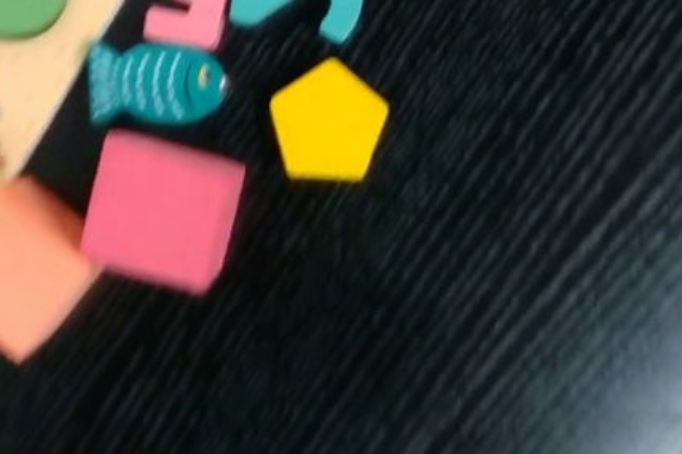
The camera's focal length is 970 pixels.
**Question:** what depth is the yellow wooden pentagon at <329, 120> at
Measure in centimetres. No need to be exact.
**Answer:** It's about 27 cm away.

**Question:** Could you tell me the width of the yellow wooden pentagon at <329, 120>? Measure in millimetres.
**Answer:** Probably around 32 mm.

